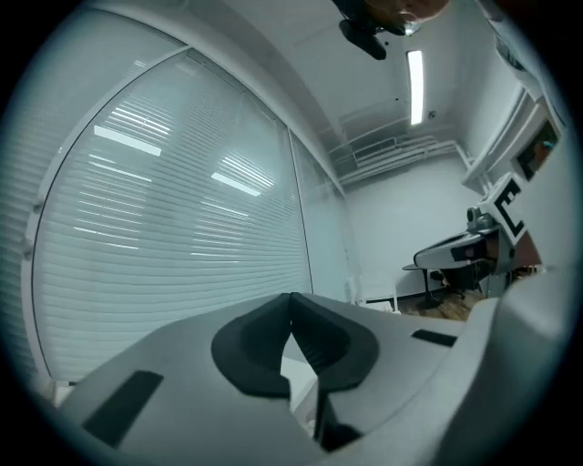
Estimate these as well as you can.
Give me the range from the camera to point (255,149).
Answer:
Approx. 69.6 centimetres.
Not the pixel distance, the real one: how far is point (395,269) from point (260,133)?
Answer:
Approx. 315.8 centimetres.
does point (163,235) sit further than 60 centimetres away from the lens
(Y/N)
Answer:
N.
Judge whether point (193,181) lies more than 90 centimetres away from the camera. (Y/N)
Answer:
N.
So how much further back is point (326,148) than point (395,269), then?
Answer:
Approx. 40.7 centimetres.
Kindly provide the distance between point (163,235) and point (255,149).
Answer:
Approx. 63.9 centimetres.
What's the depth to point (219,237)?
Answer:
Approx. 42.9 centimetres.
